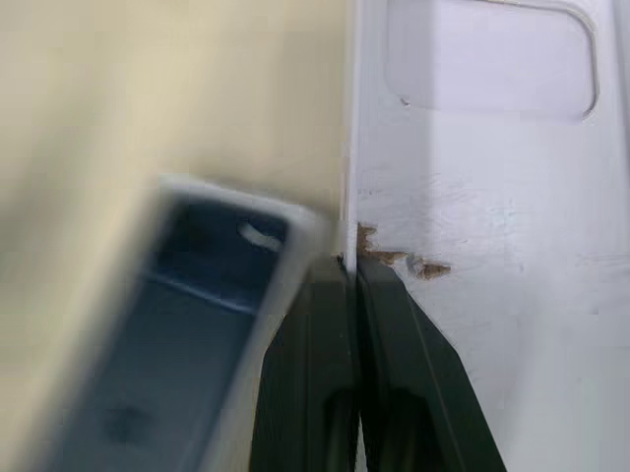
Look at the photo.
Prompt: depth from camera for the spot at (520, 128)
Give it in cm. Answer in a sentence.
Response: The camera sees the spot at (520, 128) at a depth of 12 centimeters.

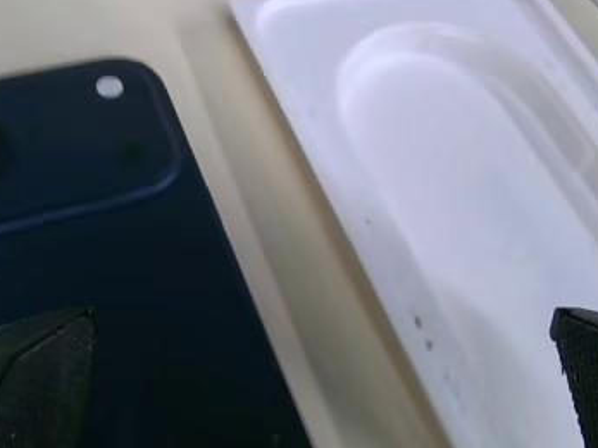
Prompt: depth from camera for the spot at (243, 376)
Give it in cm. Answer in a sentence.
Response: The camera sees the spot at (243, 376) at a depth of 13 centimeters.

